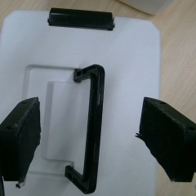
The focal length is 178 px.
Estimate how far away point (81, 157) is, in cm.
17.9
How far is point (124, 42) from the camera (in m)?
0.189
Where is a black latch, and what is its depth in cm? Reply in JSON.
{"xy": [81, 19], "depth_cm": 18.7}
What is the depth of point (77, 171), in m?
0.178
